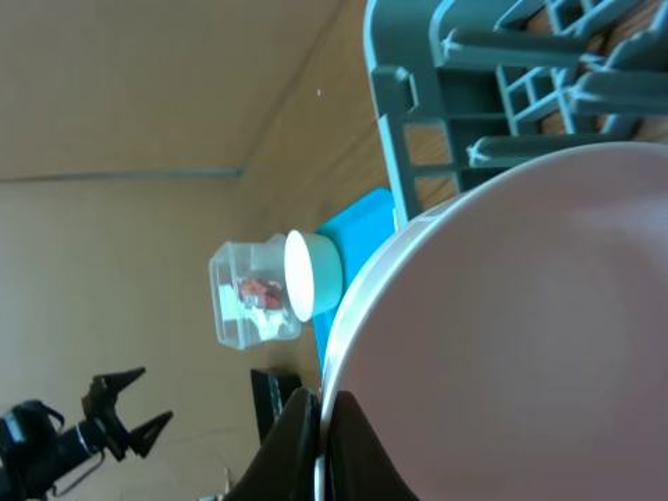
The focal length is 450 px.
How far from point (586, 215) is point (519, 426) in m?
0.07

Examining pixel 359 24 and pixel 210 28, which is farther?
pixel 210 28

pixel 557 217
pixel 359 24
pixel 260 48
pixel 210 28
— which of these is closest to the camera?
pixel 557 217

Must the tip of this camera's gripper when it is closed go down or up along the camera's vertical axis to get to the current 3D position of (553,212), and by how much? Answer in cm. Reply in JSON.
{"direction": "up", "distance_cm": 4.4}

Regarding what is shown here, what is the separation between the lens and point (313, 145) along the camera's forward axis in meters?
0.64

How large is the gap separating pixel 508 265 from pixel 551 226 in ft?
0.05

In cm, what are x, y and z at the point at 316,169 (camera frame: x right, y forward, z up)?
(-2.5, 63.8, 11.5)

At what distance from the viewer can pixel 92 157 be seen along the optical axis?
0.93m

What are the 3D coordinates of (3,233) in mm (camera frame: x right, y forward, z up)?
(-782, 1037, 41)

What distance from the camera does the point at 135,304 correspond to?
1.13 meters

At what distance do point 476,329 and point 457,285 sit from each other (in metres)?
0.02

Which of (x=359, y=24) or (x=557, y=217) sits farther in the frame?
(x=359, y=24)

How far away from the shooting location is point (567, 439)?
13.7 centimetres

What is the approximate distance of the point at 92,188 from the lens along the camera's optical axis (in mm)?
1126

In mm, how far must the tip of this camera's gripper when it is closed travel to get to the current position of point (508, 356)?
65

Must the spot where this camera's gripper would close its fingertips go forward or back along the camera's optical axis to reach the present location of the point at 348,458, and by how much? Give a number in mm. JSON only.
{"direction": "back", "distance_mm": 31}

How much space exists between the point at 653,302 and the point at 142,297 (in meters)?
1.17

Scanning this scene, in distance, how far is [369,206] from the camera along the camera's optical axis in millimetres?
478

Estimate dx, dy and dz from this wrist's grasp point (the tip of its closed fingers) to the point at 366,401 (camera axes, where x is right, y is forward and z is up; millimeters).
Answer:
(11, 21, -4)

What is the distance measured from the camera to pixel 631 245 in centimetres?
12.2

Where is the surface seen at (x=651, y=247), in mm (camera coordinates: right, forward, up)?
(84, 121, 1)

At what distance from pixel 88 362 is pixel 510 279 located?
116.7 cm

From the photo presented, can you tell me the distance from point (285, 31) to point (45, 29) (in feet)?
0.90

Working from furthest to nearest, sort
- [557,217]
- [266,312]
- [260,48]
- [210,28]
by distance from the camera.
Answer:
[266,312]
[260,48]
[210,28]
[557,217]

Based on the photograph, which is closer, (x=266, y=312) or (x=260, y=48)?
(x=260, y=48)

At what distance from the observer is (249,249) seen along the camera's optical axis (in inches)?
30.16

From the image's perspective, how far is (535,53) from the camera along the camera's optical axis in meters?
0.22
